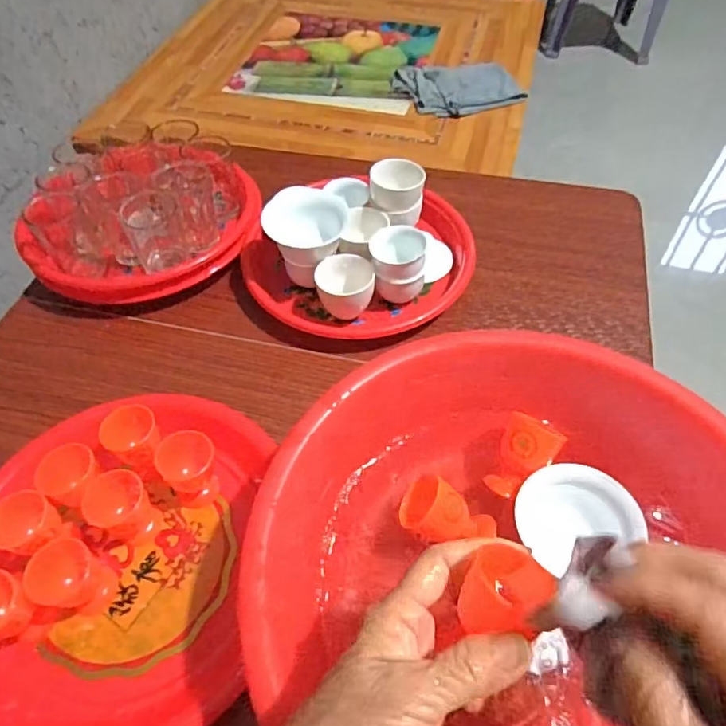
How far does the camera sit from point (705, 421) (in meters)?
0.346

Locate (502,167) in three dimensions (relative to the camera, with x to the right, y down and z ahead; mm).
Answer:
(195, -273, 752)

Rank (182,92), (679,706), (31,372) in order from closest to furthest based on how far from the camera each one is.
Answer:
(679,706) < (31,372) < (182,92)

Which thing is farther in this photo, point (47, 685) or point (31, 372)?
point (31, 372)

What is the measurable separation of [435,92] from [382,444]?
2.210 ft

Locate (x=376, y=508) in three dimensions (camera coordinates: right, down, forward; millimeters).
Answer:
(10, 112, 409)

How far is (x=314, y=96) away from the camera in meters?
0.878

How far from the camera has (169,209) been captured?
21.88 inches

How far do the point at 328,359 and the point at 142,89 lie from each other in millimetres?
688

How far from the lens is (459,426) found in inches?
16.72

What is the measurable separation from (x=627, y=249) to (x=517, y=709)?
466 millimetres

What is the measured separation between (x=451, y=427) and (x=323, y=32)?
0.910m

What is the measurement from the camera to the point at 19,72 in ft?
2.383

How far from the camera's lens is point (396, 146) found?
0.778 meters

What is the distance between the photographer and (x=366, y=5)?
106.4 cm

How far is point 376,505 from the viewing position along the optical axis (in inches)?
16.13

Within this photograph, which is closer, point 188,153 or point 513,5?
point 188,153

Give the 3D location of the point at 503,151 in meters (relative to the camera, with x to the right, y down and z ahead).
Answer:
(0.200, -0.303, 0.768)

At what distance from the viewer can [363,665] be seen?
21.9cm

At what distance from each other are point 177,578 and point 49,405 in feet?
0.790

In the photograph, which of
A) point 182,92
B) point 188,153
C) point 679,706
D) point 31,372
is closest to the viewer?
point 679,706

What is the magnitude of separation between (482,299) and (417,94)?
1.568 ft
